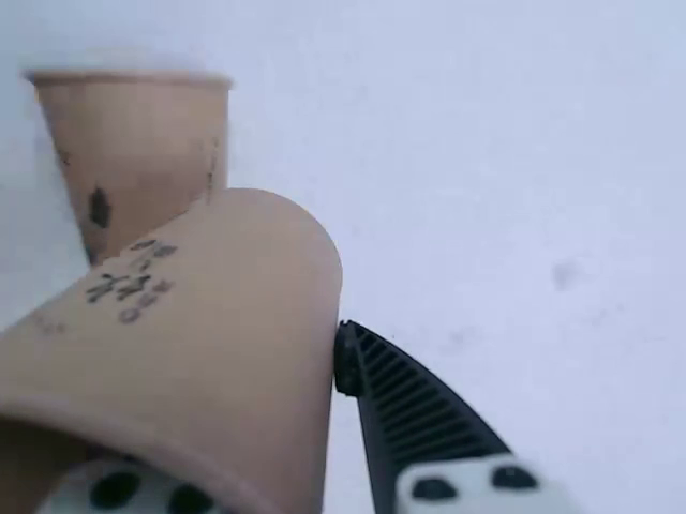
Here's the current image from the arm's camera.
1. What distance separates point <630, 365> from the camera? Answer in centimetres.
~25.6 centimetres
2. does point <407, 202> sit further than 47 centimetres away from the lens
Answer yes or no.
No
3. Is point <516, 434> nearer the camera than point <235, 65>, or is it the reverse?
Point <235, 65>
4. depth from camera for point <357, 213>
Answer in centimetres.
~23.5 centimetres
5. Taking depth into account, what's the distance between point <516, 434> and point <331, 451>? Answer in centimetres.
~9.9 centimetres
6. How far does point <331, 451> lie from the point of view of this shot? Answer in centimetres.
~25.7 centimetres
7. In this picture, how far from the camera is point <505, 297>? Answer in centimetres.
~24.6 centimetres
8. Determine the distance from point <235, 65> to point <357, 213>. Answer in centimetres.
~8.7 centimetres
